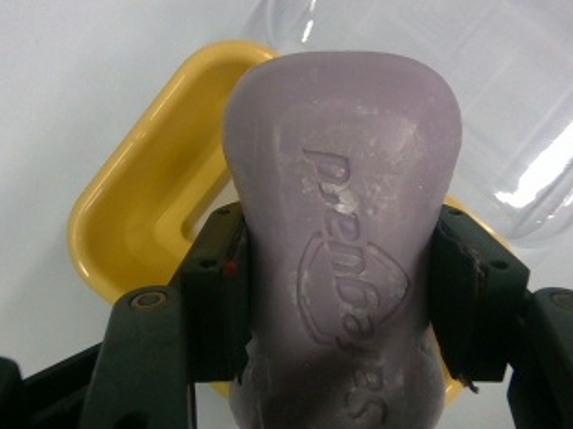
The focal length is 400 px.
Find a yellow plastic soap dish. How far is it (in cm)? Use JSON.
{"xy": [142, 208], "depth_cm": 14.2}
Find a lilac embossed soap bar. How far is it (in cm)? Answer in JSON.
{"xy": [341, 229], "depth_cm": 7.0}
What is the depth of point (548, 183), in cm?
15.3
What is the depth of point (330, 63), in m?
0.074
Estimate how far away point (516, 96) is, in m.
0.152
